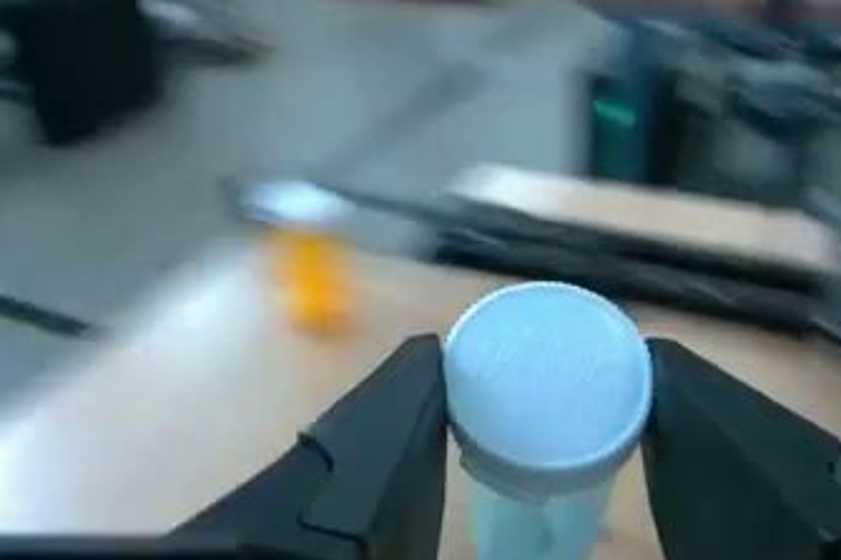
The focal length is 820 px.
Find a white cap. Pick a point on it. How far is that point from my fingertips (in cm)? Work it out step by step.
Where the fingertips would meet: pixel (557, 380), depth ≈ 11.0 cm
White cap: pixel (546, 355), depth ≈ 10.3 cm
Ahead = object depth - fingertip depth = 10.3 - 11.0 = -0.7 cm
Right of the fingertips ≈ -0.2 cm
Down from the fingertips ≈ -0.4 cm
Distance = √(ahead² + right² + down²) = √((-0.7)² + (-0.2)² + (-0.4)²) = 0.8 cm
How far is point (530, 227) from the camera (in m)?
0.698
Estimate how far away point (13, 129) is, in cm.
321.0
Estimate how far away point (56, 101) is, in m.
2.889
